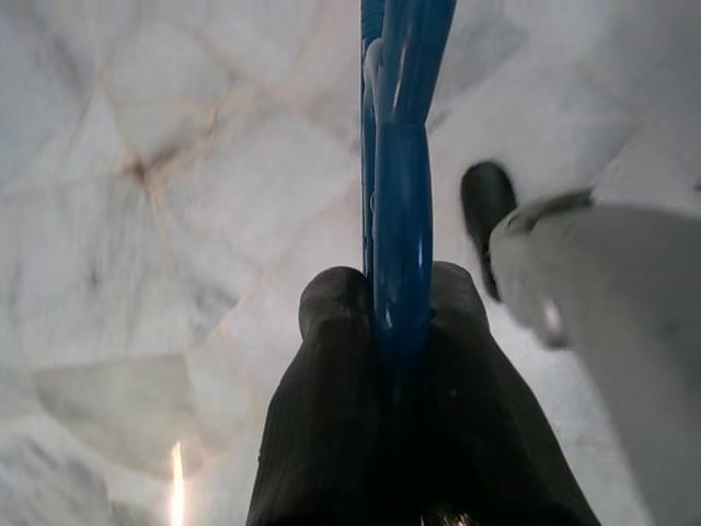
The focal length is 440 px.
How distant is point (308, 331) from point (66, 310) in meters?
0.870

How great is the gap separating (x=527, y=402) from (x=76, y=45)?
808mm

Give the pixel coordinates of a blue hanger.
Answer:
[400, 164]

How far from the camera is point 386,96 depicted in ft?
0.214

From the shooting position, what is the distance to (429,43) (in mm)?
61

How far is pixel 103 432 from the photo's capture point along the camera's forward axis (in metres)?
0.826

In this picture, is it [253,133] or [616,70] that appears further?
[253,133]

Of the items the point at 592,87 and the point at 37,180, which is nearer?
the point at 592,87

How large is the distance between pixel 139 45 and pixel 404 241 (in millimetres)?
714

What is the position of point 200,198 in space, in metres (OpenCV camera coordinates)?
(-0.228, -0.097, 0.661)

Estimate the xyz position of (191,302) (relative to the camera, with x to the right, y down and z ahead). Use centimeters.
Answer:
(-25.9, 6.4, 70.4)

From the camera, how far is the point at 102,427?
32.43 inches

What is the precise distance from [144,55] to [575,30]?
576mm

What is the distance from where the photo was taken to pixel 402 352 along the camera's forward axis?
0.067 m

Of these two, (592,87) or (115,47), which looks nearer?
(592,87)

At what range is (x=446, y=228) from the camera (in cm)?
59.9

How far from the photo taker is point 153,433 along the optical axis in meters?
0.802

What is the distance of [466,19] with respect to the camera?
53.8 centimetres
